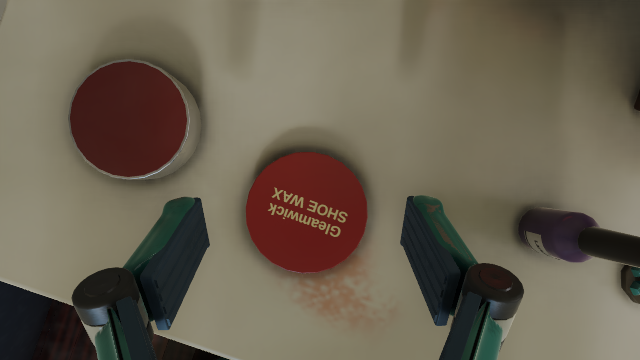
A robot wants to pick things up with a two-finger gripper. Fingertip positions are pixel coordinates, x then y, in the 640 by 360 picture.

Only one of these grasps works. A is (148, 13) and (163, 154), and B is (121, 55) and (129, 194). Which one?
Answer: B

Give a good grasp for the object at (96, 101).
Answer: [[121, 196], [165, 52]]

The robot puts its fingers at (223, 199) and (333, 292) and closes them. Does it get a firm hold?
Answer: No

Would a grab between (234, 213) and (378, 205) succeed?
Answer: Yes

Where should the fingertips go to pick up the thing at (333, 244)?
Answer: [[231, 201], [381, 221]]

